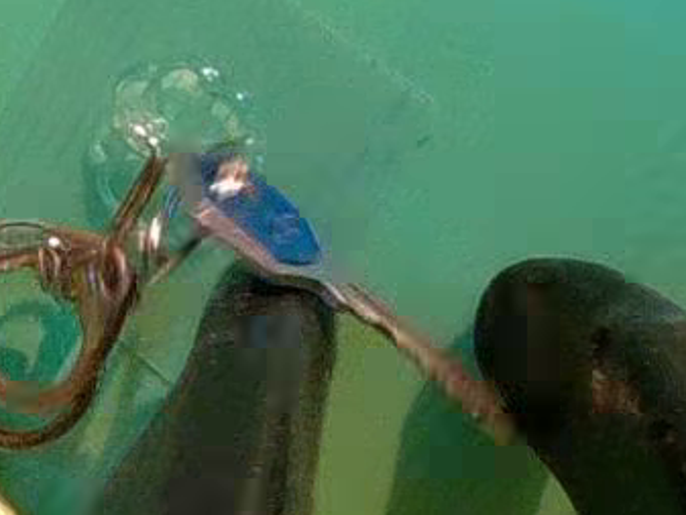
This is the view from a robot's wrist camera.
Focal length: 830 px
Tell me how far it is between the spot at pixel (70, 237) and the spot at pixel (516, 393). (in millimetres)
61 millimetres.

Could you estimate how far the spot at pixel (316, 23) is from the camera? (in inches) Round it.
5 inches.

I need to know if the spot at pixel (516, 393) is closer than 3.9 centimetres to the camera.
No.

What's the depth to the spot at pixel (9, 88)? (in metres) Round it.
0.13 metres.

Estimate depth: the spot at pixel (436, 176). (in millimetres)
111 millimetres.

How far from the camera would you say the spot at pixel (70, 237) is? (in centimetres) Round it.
11 centimetres.

